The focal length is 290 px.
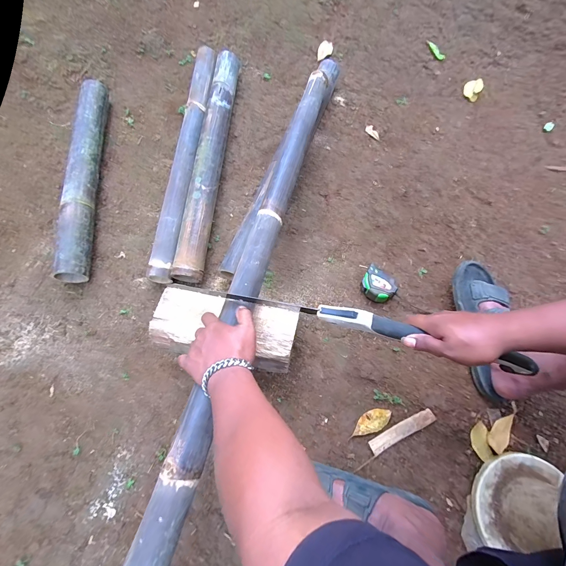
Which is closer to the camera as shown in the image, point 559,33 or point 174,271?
point 174,271

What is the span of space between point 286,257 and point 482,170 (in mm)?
609

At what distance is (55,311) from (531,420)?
1.068 metres

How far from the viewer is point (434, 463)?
577 mm

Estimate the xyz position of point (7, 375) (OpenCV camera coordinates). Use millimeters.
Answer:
(-600, 202, 638)

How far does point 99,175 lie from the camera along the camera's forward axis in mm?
789

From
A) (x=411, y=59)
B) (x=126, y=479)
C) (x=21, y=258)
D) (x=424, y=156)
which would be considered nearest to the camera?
(x=126, y=479)

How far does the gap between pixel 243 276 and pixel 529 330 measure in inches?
15.88

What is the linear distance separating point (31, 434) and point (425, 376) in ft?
2.706

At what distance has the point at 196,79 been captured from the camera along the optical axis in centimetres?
83.6

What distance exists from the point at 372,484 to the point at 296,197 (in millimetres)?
657

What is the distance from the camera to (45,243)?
2.440 ft

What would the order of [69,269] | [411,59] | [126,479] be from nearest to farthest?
[126,479]
[69,269]
[411,59]

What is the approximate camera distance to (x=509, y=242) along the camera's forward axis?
0.738 metres

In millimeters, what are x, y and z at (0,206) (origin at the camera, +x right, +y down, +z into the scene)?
(-743, -201, 772)

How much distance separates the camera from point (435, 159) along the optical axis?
2.713 ft

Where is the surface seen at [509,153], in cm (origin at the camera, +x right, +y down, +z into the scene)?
(65.0, -37.1, 84.1)

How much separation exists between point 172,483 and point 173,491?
0.010 metres

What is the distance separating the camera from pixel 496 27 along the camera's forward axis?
38.78 inches

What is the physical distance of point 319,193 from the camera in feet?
2.594

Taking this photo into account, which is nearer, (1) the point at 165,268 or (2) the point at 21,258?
(1) the point at 165,268

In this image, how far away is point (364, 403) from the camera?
24.21 inches

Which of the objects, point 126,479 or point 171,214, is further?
point 171,214
